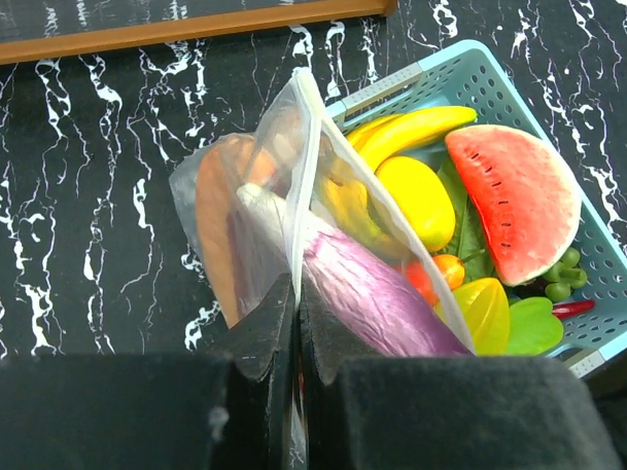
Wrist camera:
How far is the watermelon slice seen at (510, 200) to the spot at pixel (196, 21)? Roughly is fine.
That's roughly 36 cm.
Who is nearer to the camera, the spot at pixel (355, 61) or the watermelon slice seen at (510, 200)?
It looks like the watermelon slice seen at (510, 200) is nearer.
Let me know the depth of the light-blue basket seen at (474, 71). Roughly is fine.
Depth: 39 cm.
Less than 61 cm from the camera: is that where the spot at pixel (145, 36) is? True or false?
true
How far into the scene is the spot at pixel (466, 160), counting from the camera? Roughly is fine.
37 cm.
